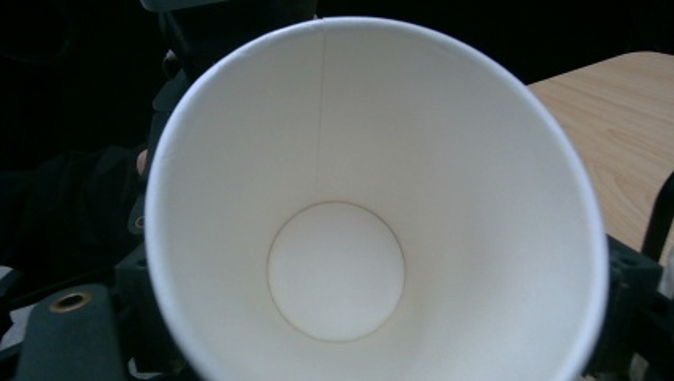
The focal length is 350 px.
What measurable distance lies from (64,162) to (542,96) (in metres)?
0.553

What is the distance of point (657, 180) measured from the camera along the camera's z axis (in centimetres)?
28.7

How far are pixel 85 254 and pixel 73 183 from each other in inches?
2.91

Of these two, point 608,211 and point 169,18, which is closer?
point 169,18

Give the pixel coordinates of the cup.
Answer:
(374, 207)

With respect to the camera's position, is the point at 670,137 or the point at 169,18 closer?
the point at 169,18

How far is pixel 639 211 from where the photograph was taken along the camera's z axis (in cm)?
26.5

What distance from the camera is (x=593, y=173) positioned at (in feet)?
1.024

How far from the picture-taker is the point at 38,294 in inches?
14.30

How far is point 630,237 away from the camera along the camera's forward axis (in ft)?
0.818

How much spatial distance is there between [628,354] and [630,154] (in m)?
0.341

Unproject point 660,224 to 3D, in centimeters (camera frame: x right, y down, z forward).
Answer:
(12.3, 1.3, 13.0)

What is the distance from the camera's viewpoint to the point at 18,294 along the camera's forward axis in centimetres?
36.0

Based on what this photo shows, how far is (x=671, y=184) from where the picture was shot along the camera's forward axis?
125mm

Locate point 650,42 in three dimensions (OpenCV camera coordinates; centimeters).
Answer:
(112.2, -52.9, 122.7)

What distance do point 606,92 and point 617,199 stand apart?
215 mm

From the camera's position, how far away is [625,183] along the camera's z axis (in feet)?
0.961

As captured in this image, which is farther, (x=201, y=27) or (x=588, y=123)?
(x=588, y=123)
